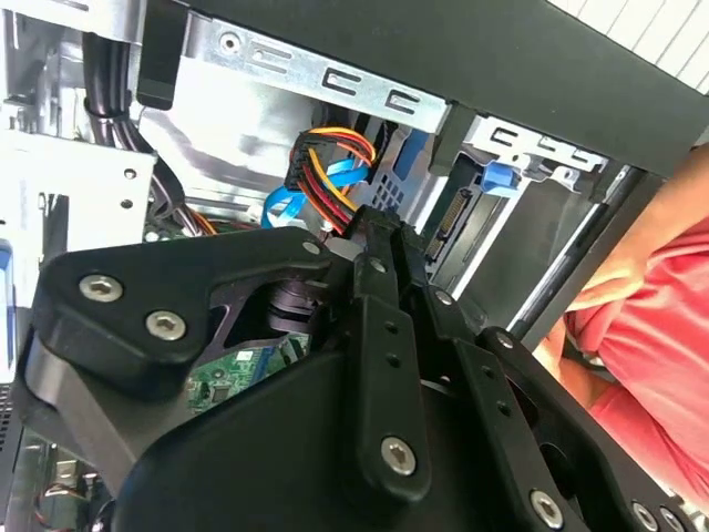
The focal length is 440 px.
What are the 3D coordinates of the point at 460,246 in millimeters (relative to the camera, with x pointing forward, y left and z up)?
(214, -52, 8)

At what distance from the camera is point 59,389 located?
0.07 m

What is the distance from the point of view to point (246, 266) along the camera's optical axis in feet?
0.31

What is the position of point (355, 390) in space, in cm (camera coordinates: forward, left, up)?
(7.2, 0.0, -2.1)

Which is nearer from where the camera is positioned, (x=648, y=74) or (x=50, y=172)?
(x=50, y=172)

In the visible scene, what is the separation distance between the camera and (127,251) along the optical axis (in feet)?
0.26

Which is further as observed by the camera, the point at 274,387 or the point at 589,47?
the point at 589,47

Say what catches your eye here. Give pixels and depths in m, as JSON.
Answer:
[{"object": "red sleeve", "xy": [654, 321], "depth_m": 0.654}]

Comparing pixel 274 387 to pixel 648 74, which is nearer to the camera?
pixel 274 387

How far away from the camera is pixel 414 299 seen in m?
0.13

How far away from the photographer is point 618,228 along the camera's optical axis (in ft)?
0.71

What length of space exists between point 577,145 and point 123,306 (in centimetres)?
17.4

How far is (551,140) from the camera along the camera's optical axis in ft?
0.56

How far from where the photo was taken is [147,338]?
66 mm

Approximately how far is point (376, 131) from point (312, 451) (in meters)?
0.20

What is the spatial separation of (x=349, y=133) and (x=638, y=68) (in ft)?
0.39

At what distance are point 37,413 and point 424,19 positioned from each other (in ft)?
0.43

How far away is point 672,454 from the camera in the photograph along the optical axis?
66.8 centimetres
